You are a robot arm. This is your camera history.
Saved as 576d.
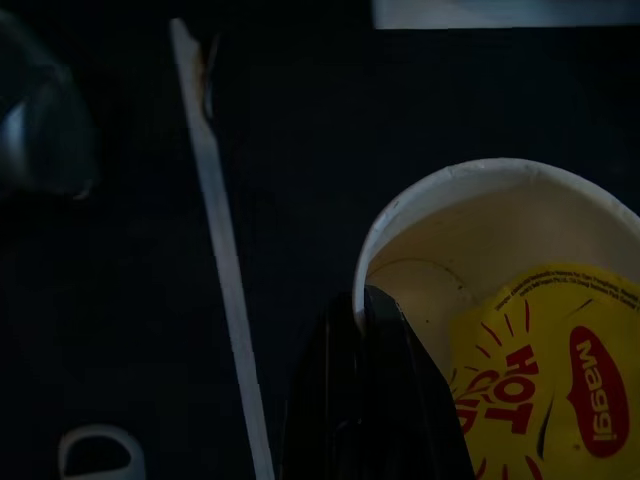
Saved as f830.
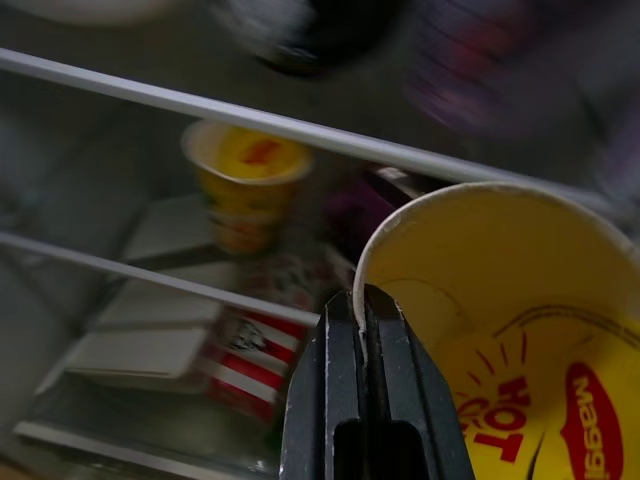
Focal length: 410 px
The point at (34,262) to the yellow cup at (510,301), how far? 459mm.
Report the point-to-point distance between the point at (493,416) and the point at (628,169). 161mm.
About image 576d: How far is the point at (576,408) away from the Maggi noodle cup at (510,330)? 26mm.
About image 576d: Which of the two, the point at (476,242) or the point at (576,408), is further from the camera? The point at (476,242).
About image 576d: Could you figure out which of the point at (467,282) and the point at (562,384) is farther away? The point at (467,282).
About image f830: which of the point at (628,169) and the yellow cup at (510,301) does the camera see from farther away The point at (628,169).
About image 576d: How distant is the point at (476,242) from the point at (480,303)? 23mm.
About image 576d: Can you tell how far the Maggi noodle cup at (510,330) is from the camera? 121mm.
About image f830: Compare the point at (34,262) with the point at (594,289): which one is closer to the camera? The point at (594,289).
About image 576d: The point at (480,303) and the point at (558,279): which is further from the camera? The point at (480,303).
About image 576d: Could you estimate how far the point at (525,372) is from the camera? 114mm.
